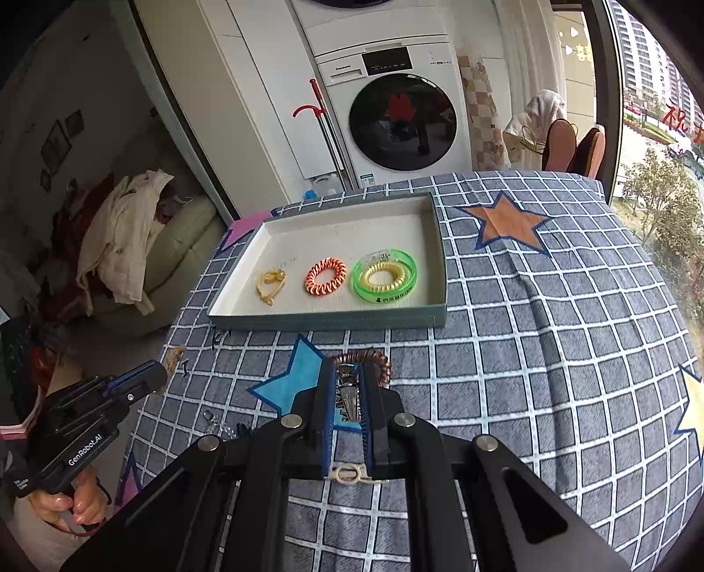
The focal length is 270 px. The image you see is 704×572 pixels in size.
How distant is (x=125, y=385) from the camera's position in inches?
5.65

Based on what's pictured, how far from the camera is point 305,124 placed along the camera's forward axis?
1079 mm

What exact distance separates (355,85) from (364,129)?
0.719 ft

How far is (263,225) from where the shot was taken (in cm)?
44.9

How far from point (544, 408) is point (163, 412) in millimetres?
434

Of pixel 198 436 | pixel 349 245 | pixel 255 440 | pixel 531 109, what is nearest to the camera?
pixel 255 440

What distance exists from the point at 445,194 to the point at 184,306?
48.7 cm

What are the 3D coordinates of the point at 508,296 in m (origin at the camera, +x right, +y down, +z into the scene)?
(0.173, -0.004, 0.248)

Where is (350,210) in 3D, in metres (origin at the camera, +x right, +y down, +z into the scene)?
(0.008, -0.140, 0.402)

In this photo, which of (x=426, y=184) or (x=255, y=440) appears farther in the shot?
(x=426, y=184)

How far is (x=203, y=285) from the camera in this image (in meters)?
0.441

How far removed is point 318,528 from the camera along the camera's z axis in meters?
0.161

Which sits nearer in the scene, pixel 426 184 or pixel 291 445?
pixel 291 445

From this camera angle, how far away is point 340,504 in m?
0.172

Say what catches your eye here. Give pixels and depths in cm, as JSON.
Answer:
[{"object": "metal hair clip", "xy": [348, 396], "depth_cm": 12.1}]

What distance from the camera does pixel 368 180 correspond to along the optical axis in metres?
1.264

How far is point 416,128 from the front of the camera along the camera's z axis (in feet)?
3.335

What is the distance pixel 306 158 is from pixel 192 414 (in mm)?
1281
